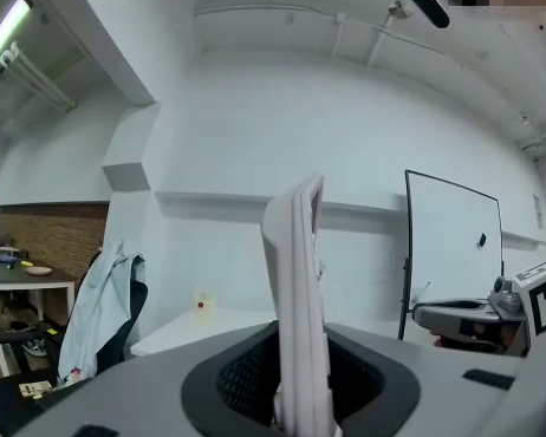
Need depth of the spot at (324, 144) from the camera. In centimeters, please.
Roughly 117.5 cm.
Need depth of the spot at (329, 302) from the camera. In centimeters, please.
Roughly 109.8 cm.
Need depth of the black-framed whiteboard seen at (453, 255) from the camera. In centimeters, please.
Roughly 82.0 cm.
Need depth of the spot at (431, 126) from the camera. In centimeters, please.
Roughly 122.5 cm.
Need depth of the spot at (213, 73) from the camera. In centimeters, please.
Roughly 136.9 cm.
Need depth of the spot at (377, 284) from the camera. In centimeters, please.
Roughly 110.3 cm.
